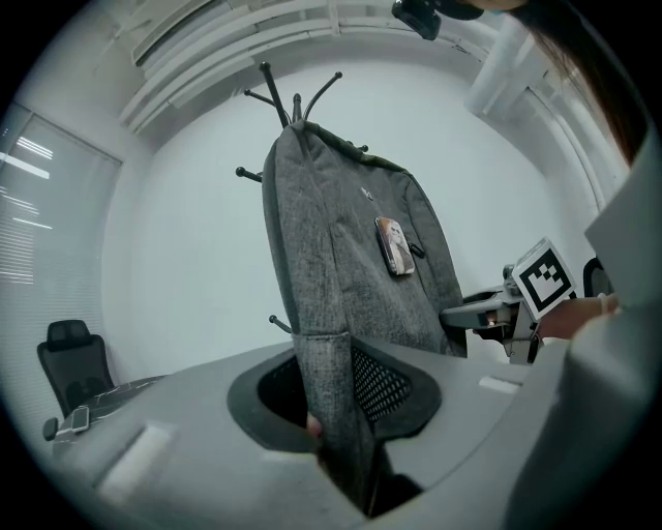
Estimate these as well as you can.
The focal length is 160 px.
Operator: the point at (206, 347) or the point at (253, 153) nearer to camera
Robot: The point at (206, 347) is nearer.
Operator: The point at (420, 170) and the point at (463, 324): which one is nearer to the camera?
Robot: It looks like the point at (463, 324) is nearer.
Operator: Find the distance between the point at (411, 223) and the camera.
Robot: I'd estimate 9.9 inches.
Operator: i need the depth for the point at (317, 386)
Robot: Roughly 3.0 inches.
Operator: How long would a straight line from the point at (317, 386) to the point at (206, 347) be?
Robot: Somewhere around 31.9 inches.
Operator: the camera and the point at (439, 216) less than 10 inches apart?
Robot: No
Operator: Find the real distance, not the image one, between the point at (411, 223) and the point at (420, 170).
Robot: Roughly 19.8 inches in a straight line.
